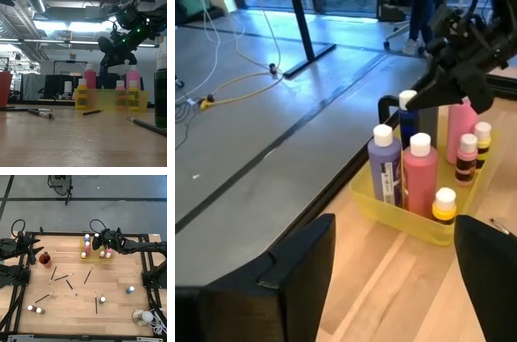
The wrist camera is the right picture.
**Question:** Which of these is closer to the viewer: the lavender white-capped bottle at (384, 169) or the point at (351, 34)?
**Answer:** The lavender white-capped bottle at (384, 169)

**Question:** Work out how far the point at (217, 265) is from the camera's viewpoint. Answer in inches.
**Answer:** Roughly 60.8 in

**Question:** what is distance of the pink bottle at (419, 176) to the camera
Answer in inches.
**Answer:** Roughly 16.7 in

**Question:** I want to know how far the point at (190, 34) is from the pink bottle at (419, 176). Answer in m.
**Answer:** Roughly 4.859 m

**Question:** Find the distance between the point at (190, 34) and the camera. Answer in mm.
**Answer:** Roughly 4326 mm

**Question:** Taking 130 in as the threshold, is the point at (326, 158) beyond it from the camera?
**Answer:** No

